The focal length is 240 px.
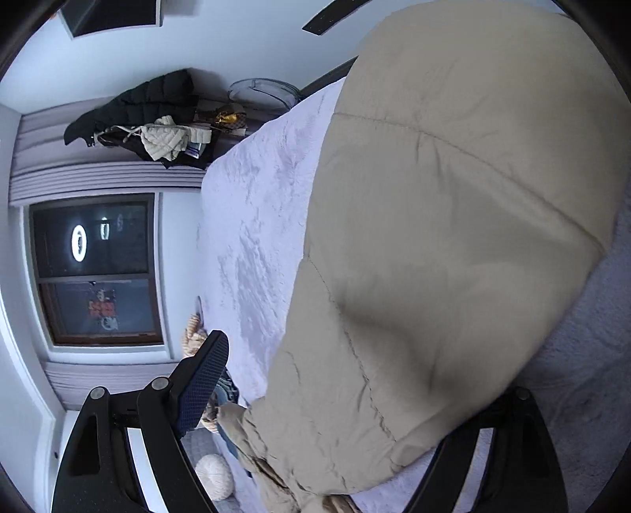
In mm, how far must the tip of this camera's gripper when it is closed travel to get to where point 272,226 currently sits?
162

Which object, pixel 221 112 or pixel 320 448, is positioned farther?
pixel 221 112

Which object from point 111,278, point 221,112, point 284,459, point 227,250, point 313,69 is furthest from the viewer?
point 111,278

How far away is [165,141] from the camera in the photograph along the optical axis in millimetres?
1111

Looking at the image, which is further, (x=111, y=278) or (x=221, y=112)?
(x=111, y=278)

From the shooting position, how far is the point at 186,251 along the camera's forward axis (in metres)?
1.764

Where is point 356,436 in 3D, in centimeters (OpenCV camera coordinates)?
(3.0, 10.7, 12.6)

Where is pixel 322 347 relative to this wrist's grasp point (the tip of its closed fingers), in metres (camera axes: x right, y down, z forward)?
(0.008, 0.015, 0.026)

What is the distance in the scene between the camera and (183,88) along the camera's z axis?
972mm

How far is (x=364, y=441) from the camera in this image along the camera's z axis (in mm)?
119

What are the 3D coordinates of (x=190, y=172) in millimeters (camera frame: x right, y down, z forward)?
(-837, -685, 1476)

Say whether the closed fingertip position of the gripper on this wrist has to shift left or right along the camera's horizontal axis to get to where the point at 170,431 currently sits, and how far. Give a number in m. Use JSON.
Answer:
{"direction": "left", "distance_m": 0.040}

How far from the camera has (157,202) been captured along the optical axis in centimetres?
154.1

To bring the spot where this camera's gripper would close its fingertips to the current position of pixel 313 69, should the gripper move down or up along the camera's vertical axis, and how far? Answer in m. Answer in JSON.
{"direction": "up", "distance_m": 1.152}

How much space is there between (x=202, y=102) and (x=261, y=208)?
1686mm

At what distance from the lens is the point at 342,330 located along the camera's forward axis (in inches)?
5.24

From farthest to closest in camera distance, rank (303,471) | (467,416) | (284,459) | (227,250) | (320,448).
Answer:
(227,250) > (284,459) > (303,471) > (320,448) > (467,416)

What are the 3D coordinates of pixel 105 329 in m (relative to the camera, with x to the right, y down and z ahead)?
(-1.965, 0.582, 1.671)

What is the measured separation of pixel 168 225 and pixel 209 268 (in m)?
1.032

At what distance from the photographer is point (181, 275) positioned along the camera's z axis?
1797 mm

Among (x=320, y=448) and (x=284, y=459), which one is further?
(x=284, y=459)

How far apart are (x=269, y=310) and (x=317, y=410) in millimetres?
159

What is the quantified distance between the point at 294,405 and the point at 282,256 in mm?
149

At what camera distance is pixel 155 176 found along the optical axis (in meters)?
1.363

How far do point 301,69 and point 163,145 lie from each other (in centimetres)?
91.7

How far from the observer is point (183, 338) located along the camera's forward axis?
1288mm

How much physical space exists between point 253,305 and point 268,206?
0.571 feet
